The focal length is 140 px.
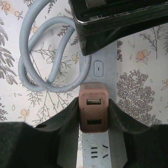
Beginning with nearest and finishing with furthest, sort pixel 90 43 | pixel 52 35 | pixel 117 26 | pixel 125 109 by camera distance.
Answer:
pixel 117 26 < pixel 90 43 < pixel 52 35 < pixel 125 109

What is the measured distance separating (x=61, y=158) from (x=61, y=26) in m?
0.15

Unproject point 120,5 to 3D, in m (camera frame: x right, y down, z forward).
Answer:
(0.017, -0.037, 0.064)

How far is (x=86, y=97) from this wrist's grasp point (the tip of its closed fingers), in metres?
0.03

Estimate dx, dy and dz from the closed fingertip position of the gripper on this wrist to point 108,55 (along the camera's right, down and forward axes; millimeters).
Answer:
(17, -51, 8)

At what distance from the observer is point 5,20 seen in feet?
0.56

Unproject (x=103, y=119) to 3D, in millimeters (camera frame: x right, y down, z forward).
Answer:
(18, 32, 121)

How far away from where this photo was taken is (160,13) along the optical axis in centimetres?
6.7

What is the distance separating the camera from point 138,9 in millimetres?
62

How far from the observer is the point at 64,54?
18.1 cm

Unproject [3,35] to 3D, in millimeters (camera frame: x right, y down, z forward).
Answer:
(-98, -59, 174)

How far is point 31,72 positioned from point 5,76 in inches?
2.41

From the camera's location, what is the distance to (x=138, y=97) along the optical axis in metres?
0.20

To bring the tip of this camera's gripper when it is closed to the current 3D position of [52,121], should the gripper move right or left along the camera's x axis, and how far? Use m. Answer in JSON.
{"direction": "left", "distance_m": 0.030}

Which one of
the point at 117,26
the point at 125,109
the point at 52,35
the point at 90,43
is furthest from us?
the point at 125,109

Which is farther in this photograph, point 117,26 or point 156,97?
point 156,97

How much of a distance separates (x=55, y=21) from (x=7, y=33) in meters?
0.06

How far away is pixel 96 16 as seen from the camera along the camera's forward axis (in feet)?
0.21

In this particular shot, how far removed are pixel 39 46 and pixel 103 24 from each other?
0.432 feet

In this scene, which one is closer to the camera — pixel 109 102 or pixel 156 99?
pixel 109 102

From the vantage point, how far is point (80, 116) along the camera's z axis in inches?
4.84

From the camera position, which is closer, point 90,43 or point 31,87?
point 90,43

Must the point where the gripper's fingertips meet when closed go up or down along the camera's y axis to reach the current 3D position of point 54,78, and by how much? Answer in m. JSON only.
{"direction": "up", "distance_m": 0.024}

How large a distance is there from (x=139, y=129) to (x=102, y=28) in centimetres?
5.4

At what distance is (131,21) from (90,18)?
0.02 meters

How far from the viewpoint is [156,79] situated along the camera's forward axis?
19.3 cm

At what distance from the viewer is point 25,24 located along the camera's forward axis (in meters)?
0.12
